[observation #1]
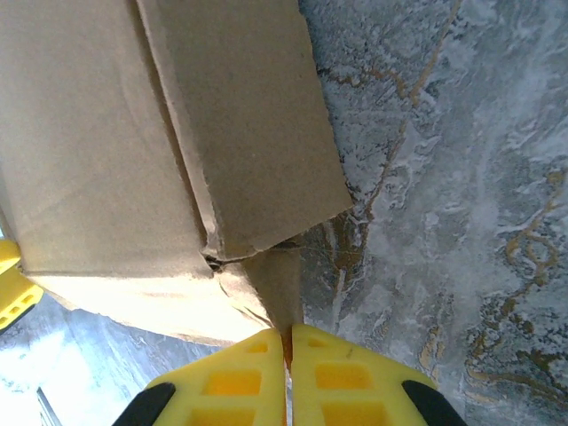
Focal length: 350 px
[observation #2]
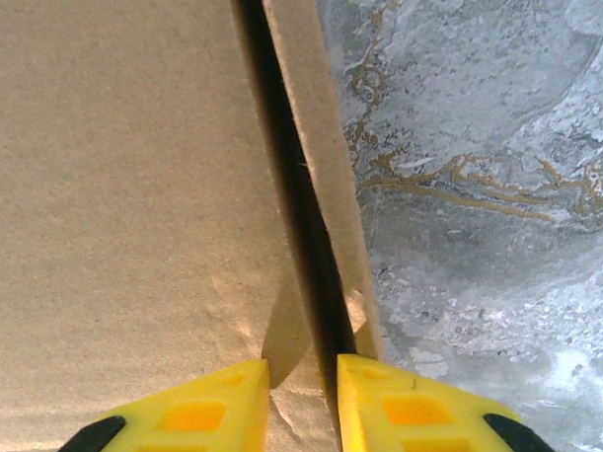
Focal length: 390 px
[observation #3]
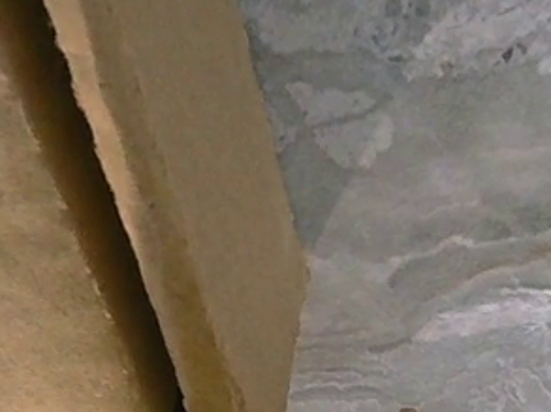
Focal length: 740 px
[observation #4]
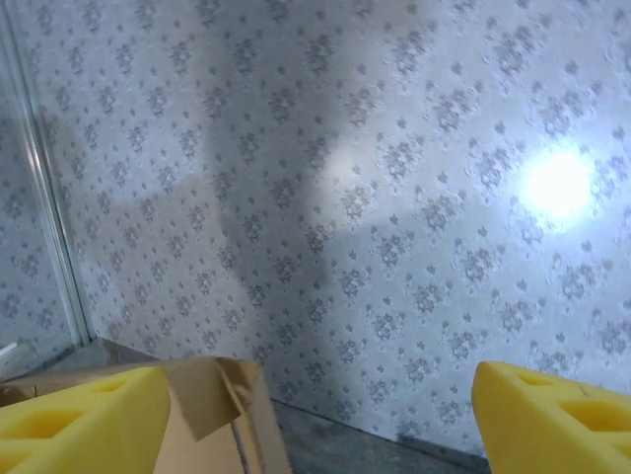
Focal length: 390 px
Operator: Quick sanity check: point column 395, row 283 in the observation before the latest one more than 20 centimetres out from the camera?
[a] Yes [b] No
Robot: [b]
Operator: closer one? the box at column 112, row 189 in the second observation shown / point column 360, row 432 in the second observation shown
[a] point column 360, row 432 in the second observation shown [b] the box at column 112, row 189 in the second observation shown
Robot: [a]
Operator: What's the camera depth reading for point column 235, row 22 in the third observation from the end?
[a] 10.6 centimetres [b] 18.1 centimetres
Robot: [a]
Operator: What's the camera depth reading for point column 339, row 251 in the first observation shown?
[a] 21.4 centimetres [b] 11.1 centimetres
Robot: [b]
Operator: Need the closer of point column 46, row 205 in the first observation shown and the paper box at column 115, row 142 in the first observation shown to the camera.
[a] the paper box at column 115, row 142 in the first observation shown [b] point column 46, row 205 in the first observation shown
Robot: [a]
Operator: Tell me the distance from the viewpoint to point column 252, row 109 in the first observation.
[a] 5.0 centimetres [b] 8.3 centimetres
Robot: [b]
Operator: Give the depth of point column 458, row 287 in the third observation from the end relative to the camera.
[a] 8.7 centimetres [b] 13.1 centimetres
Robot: [b]
